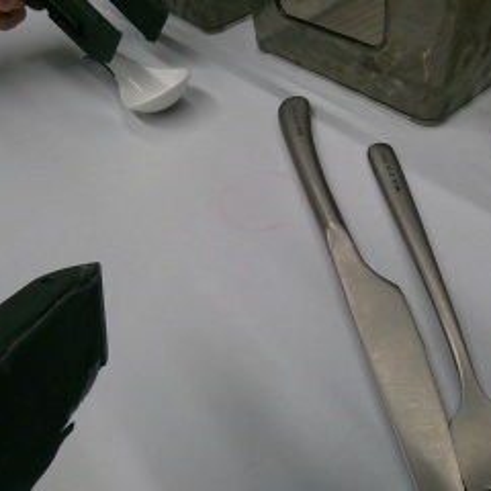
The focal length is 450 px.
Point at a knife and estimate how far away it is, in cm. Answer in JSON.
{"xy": [389, 336], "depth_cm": 15.6}
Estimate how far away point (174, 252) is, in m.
0.20
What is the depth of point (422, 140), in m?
0.22
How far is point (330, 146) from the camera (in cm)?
22.9
